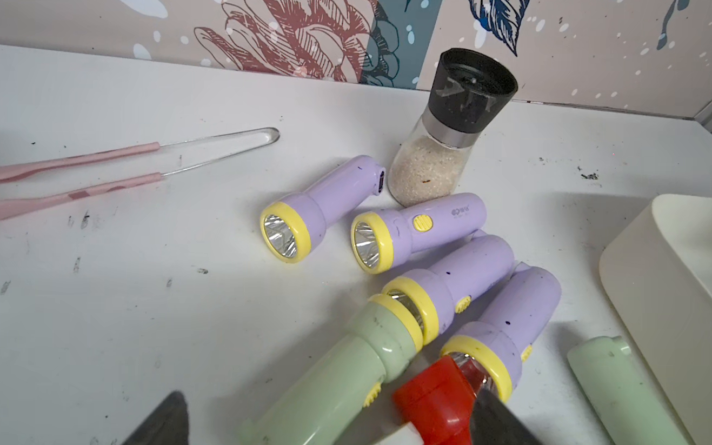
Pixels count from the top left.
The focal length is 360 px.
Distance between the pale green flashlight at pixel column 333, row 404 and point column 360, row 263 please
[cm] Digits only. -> 11
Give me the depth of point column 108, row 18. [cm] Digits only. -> 38
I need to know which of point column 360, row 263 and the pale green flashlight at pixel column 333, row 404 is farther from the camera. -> point column 360, row 263
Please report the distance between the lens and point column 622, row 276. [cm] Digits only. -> 33
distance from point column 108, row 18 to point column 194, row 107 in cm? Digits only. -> 16
